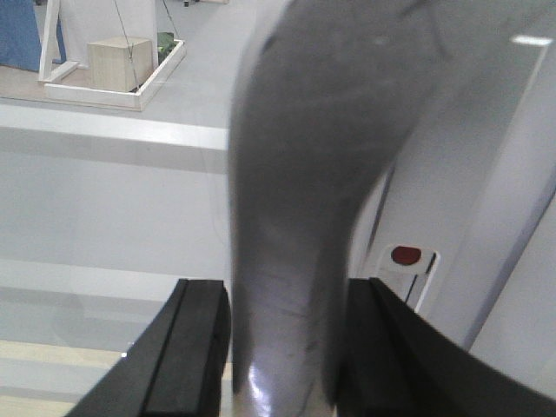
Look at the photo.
Pixel column 445, row 372 to pixel column 505, row 110, how far? (in metres) Digits only.
Answer: 0.146
If I drew a straight line from pixel column 482, row 244 to pixel column 334, row 316, how long would it be? (in metres) Digits only.
Answer: 0.167
how far away is pixel column 482, row 244 from the camera in this shot
(in metres) Digits only.
Answer: 0.219
